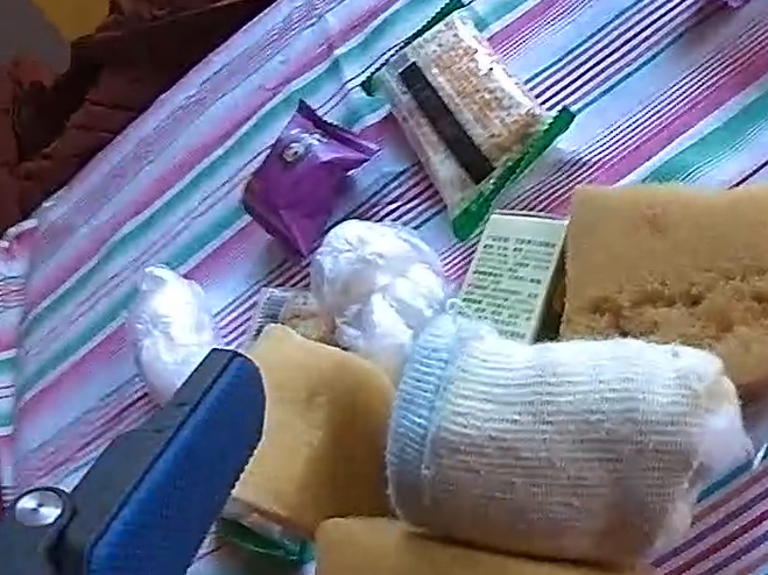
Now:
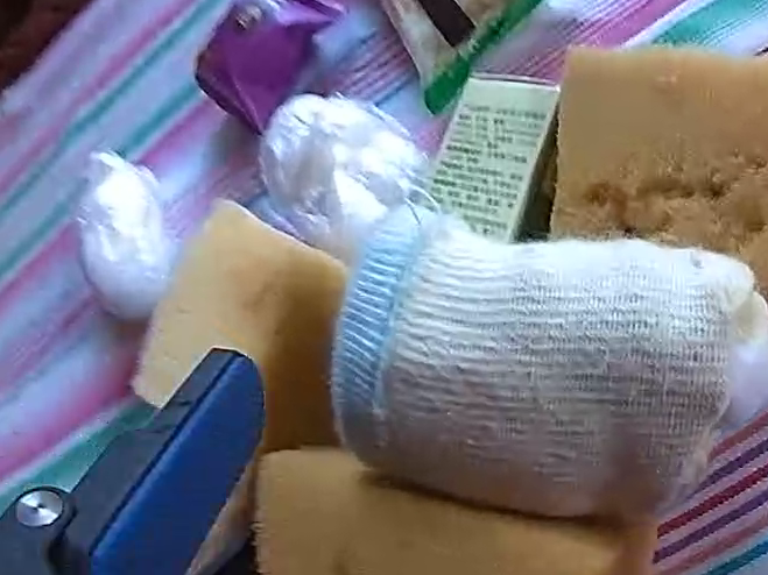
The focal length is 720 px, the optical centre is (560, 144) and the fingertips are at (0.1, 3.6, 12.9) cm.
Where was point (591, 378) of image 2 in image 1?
[594, 442]
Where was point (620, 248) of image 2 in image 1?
[616, 344]
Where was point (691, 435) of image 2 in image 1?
[672, 486]
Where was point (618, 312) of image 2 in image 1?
[614, 391]
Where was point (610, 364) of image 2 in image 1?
[608, 430]
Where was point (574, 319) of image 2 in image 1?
[581, 396]
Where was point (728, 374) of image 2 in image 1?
[700, 436]
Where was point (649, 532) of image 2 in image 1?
out of view
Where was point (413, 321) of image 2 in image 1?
[455, 402]
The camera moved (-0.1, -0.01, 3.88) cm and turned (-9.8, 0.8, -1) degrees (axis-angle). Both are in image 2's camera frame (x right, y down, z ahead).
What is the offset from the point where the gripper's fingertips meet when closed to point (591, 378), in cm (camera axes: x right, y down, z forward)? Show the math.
Match in image 1: (594, 442)
Lens distortion: too large to triangulate
Depth by eye ≈ 11.2 cm
Right of the camera ≈ 0.5 cm
Down from the camera ≈ 3.8 cm
Offset = (right, down, depth) - fingertips = (0.5, 3.8, 11.2) - (0.1, 3.6, 12.9) = (0.4, 0.2, -1.7) cm
Would the fingertips close on that exact spot? yes
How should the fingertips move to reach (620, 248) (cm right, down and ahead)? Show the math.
Match in image 1: (616, 344)
Lens distortion: too large to triangulate
Depth by eye ≈ 12.4 cm
Right of the camera = (x - centre x) · depth / focal length = (620 - 560) · 12.4 / 720 = 1.0 cm
Down from the camera = (y - centre y) · depth / focal length = (248 - 144) · 12.4 / 720 = 1.8 cm
Offset = (right, down, depth) - fingertips = (1.0, 1.8, 12.4) - (0.1, 3.6, 12.9) = (0.9, -1.8, -0.5) cm
Would the fingertips close on that exact spot? no
